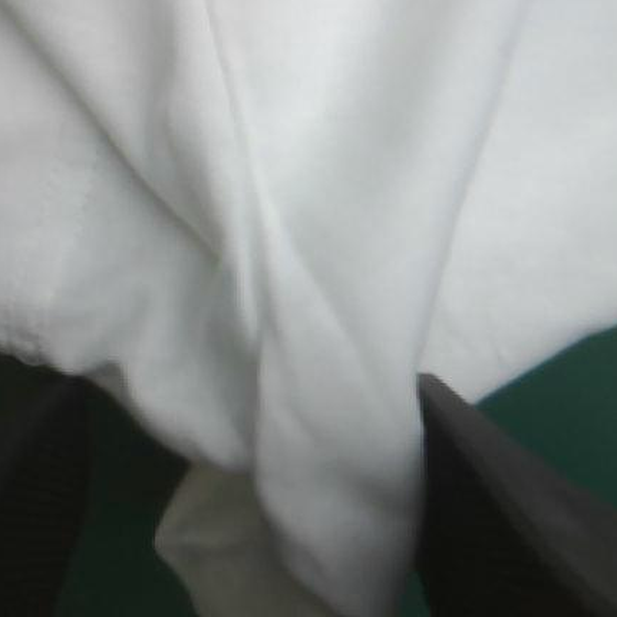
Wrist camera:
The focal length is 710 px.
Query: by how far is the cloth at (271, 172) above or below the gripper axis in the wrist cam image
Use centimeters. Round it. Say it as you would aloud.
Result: up by four centimetres
